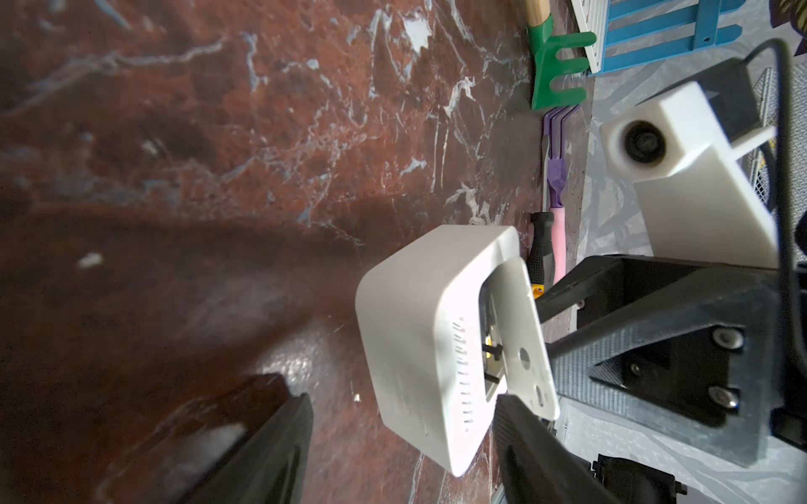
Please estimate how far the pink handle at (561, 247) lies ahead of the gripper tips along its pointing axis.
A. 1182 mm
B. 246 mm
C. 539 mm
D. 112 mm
B
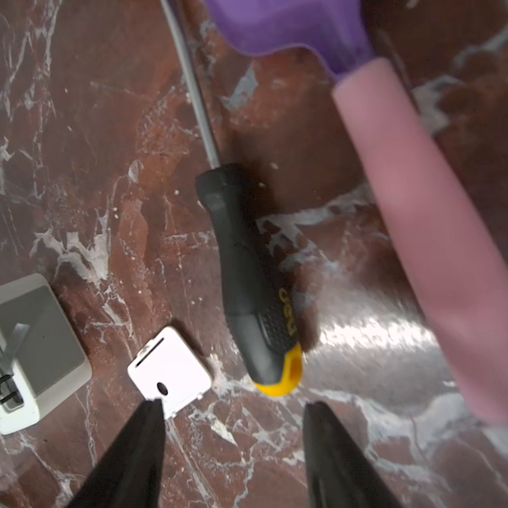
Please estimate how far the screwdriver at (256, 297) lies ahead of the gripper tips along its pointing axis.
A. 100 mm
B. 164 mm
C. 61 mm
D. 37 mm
D
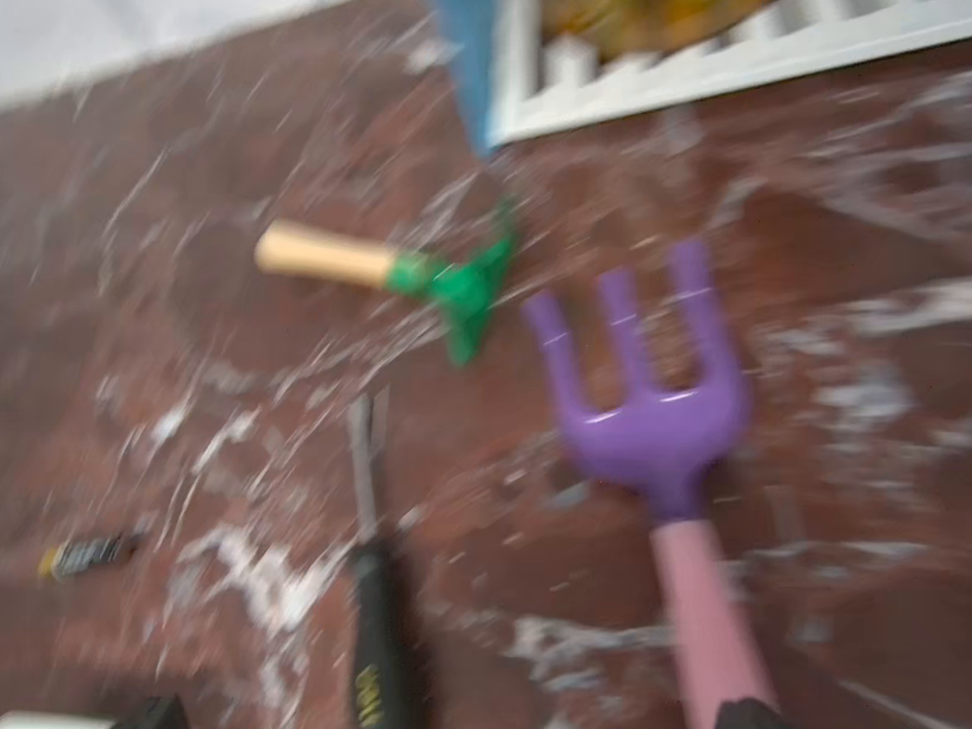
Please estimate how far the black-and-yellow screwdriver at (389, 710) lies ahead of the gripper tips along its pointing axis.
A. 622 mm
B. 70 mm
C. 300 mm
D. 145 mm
B
